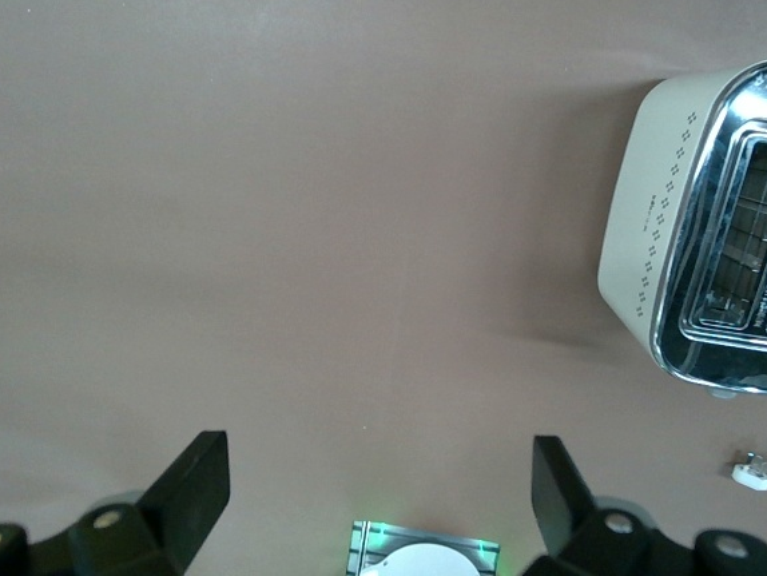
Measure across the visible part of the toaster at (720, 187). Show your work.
Actual size ≈ 24.9 cm
Edges: (720, 72), (720, 394)
Size in the image = 394 - 72 = 322 px
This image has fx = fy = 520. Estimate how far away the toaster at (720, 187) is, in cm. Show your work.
Distance = focal length × actual size / size in the image = 520 × 24.9 / 322 = 40.2 cm
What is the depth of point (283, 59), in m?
0.531
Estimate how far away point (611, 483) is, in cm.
64.5
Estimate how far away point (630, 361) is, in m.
0.600
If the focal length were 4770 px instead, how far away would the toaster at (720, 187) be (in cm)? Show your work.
Distance = focal length × actual size / size in the image = 4770 × 24.9 / 322 = 368.9 cm
